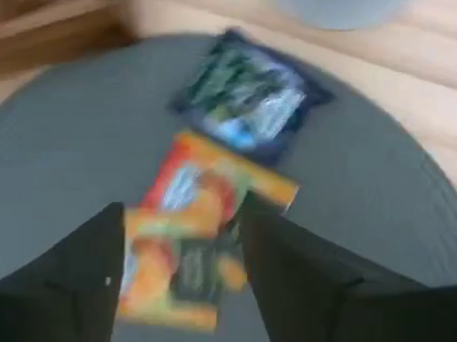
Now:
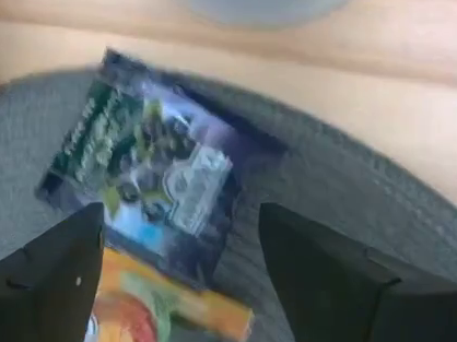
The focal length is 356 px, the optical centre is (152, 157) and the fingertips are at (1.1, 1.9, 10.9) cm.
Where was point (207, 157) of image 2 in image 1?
[289, 95]
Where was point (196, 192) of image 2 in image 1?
[277, 114]
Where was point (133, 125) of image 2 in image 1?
[244, 72]
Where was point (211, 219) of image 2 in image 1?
[284, 130]
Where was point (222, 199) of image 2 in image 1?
[292, 121]
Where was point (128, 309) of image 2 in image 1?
[221, 182]
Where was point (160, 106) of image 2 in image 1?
[263, 63]
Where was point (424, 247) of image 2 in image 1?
[408, 169]
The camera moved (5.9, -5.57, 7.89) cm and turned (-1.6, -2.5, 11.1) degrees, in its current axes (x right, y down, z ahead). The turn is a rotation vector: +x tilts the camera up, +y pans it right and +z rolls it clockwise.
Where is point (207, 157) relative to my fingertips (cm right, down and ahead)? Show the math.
In image 1: (289, 95)
Lens distortion: small
Corrected for the turn = (289, 95) rotated by (1.6, 2.5, -11.1) degrees = (292, 56)
Shift in y = 56 - 157 = -101 px
Pixels from centre = 56 - 157 = -101 px
Depth = (focal length · move down - pixels from centre · move ahead) / shift = (356 · (-5.57) - (-101) · 7.89) / (-101) = (-1982.92 - (-796.89)) / (-101) = -1186.03 / (-101) = 11.7 cm
Right of the camera = (x - centre x) · depth / focal length = (207 - 152) · 11.7 / 356 = 1.8 cm
Down from the camera = (y - centre y) · depth / focal length = (157 - 157) · 11.7 / 356 = 0.0 cm
From the fingertips = (right, down, depth) - fingertips = (1.8, 0.0, 11.7) - (1.1, 1.9, 10.9) = (0.7, -1.9, 0.8) cm
Would closing now pinch that exact spot? maybe
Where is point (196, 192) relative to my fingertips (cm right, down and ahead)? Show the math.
In image 1: (277, 114)
Lens distortion: small
Corrected for the turn = (277, 114) rotated by (1.6, 2.5, -11.1) degrees = (283, 78)
Shift in y = 78 - 192 = -114 px
Pixels from centre = 78 - 157 = -79 px
Depth = (focal length · move down - pixels from centre · move ahead) / shift = (356 · (-5.57) - (-79) · 7.89) / (-114) = (-1982.92 - (-623.31)) / (-114) = -1359.61 / (-114) = 11.9 cm
Right of the camera = (x - centre x) · depth / focal length = (196 - 152) · 11.9 / 356 = 1.5 cm
Down from the camera = (y - centre y) · depth / focal length = (192 - 157) · 11.9 / 356 = 1.2 cm
From the fingertips = (right, down, depth) - fingertips = (1.5, 1.2, 11.9) - (1.1, 1.9, 10.9) = (0.4, -0.7, 1.0) cm
Would closing now pinch that exact spot? maybe
